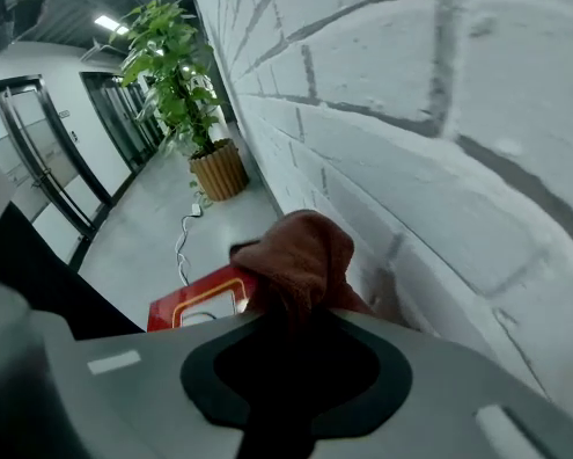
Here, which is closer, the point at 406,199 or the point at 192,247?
the point at 406,199

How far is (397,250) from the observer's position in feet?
0.378

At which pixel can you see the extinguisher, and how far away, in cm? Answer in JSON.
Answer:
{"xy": [191, 297], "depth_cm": 14.8}

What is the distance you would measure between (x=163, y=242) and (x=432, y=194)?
1.537 meters

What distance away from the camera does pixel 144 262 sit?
3.747 ft

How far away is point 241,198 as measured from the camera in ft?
4.154

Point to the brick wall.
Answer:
[455, 109]

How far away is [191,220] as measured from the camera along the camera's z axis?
1282 mm

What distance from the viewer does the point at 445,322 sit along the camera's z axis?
0.271 ft

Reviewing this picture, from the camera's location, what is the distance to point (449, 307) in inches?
3.01

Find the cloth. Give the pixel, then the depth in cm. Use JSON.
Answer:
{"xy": [302, 260], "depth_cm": 10.6}

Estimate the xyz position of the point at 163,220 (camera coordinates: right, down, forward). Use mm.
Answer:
(-1106, -75, 1431)

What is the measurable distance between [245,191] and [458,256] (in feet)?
4.400

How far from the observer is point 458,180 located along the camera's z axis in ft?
0.167

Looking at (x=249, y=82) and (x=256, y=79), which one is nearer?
(x=256, y=79)

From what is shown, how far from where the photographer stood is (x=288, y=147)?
29.1cm

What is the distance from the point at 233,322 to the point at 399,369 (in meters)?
0.077

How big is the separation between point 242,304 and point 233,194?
129.5cm

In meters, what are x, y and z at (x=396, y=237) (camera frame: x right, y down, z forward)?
(0.078, 0.006, 0.110)

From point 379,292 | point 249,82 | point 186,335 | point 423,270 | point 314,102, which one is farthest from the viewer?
point 249,82
